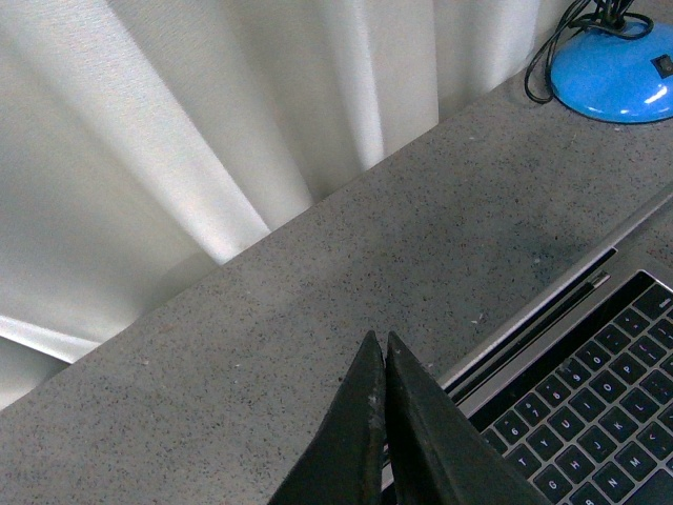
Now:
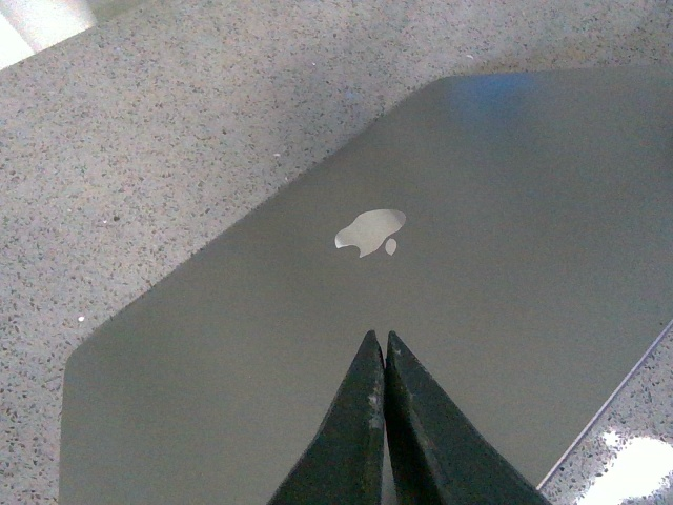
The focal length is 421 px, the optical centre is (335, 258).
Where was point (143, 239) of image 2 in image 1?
hidden
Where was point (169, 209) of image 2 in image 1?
hidden
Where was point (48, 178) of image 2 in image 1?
[287, 341]
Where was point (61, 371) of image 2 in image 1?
out of view
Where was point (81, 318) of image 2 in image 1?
hidden
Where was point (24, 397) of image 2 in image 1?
out of view
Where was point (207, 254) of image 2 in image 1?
hidden
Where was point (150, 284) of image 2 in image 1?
hidden
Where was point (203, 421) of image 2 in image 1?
out of view
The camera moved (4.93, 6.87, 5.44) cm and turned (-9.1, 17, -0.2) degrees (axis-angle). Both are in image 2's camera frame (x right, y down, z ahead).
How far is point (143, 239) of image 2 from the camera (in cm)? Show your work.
Same point in image 1: hidden, so can't triangulate
Depth ≈ 26.6 cm
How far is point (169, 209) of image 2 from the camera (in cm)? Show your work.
Same point in image 1: hidden, so can't triangulate
Depth ≈ 27.4 cm
